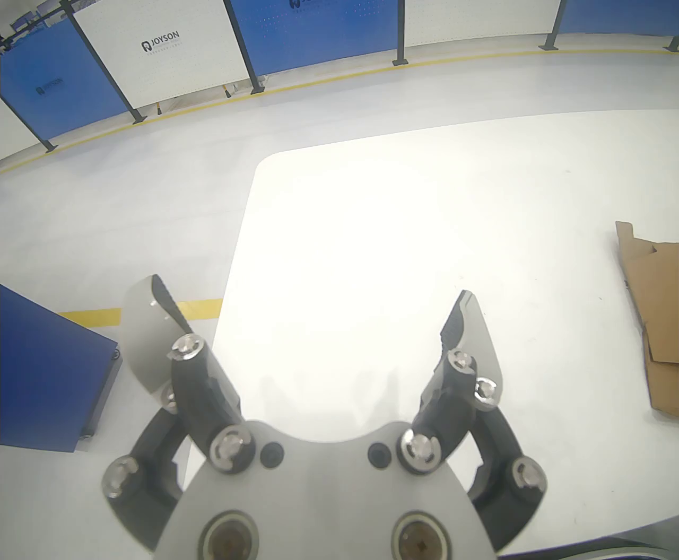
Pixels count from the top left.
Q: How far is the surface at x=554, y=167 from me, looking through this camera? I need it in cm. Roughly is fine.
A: about 38cm
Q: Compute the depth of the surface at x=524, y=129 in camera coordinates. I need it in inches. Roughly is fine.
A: about 18in
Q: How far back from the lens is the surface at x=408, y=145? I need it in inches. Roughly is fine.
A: about 19in
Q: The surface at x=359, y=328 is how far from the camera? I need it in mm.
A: about 288mm
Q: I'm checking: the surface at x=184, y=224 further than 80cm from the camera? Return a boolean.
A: true
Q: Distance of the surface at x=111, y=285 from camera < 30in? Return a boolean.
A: false
